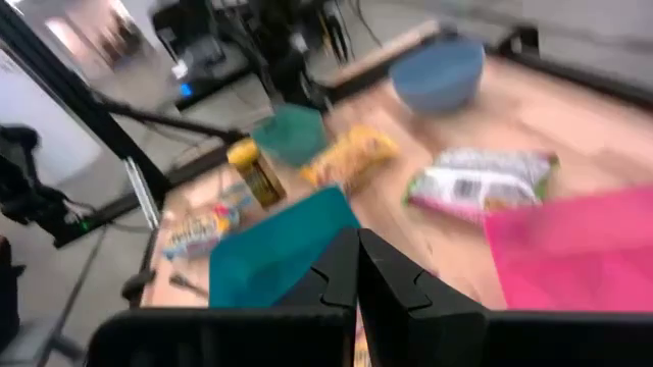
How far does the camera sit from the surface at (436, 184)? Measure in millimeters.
397 millimeters.

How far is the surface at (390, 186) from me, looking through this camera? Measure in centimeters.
47.9 centimeters.

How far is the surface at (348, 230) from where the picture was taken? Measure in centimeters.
10.2 centimeters.

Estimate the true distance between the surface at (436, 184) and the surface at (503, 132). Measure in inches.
6.3 inches.

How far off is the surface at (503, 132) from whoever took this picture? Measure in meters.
0.470 meters.

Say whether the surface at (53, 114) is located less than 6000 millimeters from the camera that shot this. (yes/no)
Yes.

